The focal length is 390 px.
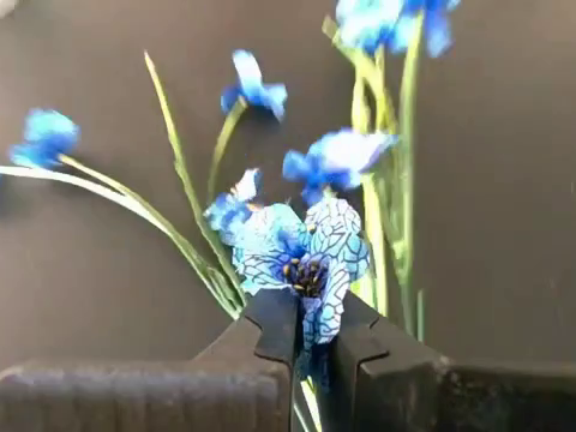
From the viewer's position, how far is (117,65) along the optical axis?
0.629 ft

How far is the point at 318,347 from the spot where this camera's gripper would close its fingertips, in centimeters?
3.1

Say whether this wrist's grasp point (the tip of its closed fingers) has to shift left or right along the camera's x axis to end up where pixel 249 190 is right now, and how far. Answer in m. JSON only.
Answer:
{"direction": "left", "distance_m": 0.021}

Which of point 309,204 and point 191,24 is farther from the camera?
point 191,24

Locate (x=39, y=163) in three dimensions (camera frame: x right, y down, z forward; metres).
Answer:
(-0.111, -0.023, 0.167)

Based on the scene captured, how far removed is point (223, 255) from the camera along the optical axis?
159 millimetres

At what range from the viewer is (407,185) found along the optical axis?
0.590ft

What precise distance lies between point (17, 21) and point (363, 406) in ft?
0.813

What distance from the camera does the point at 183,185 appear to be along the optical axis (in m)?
0.170

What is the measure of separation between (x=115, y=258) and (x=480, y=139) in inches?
6.96

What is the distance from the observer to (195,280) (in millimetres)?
154

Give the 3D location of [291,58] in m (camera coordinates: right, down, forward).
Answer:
(0.001, -0.082, 0.203)

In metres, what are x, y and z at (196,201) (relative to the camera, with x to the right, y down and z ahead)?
(-0.040, -0.007, 0.167)

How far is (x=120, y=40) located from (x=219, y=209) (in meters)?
0.112

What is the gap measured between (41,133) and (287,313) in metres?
0.158

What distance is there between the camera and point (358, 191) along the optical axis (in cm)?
17.6

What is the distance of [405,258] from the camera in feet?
0.544

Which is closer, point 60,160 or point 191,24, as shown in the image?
point 60,160

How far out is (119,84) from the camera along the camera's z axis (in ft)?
0.616

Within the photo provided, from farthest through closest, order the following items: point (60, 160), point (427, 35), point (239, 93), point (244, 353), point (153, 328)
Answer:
point (427, 35) > point (239, 93) > point (60, 160) > point (153, 328) > point (244, 353)

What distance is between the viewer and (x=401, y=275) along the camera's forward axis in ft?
0.535

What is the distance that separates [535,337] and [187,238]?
0.478 ft

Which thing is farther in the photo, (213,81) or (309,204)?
(213,81)

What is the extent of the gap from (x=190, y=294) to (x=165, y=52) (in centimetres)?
12.7

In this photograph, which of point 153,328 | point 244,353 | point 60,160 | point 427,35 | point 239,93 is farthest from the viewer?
point 427,35

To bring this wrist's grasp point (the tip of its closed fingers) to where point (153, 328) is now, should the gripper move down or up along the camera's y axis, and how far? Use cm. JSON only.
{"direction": "down", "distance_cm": 2.3}

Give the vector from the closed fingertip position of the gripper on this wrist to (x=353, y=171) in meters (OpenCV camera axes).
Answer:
(0.023, -0.039, 0.055)
